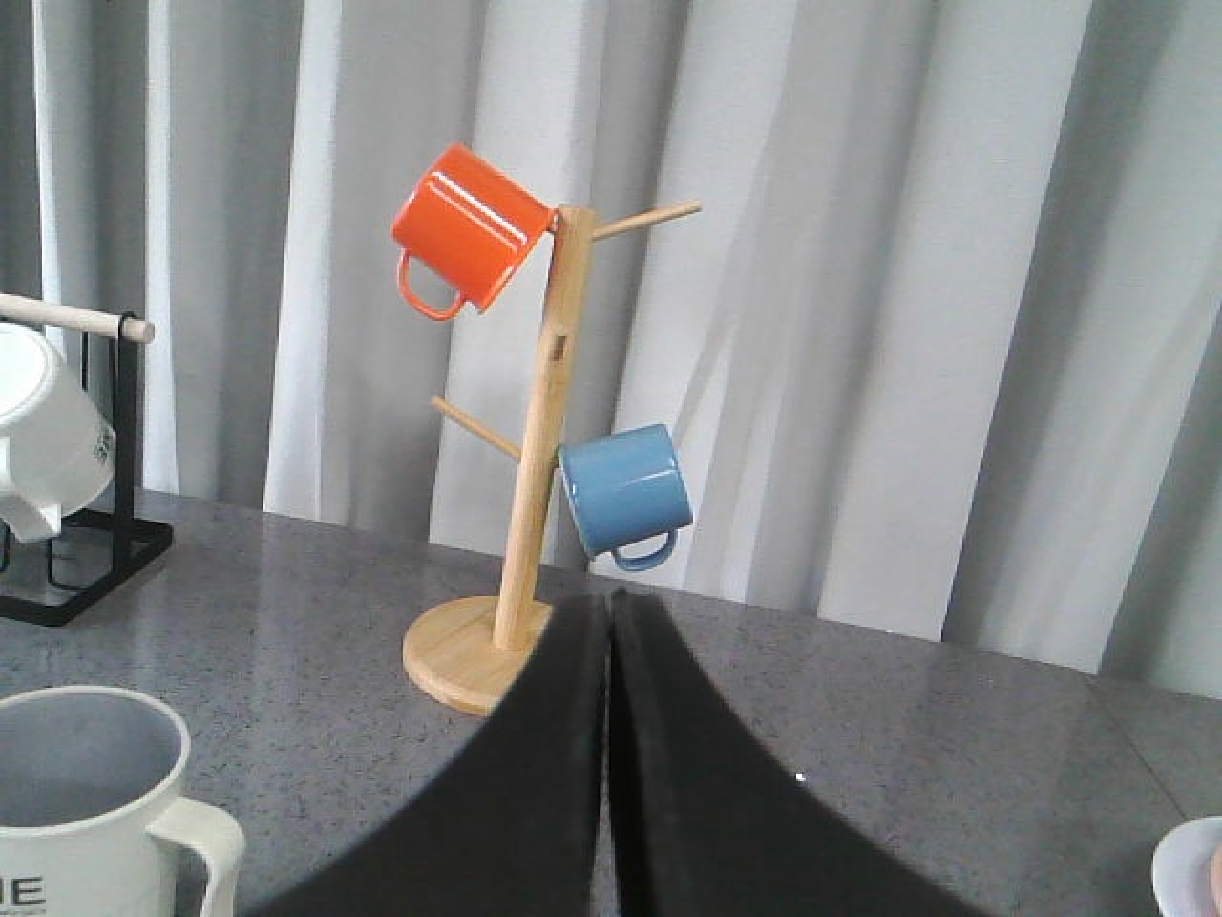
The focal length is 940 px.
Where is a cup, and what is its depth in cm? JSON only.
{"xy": [472, 224], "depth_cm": 49.5}
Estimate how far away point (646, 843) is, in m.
0.07
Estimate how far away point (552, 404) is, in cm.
55.5
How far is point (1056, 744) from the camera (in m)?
0.62
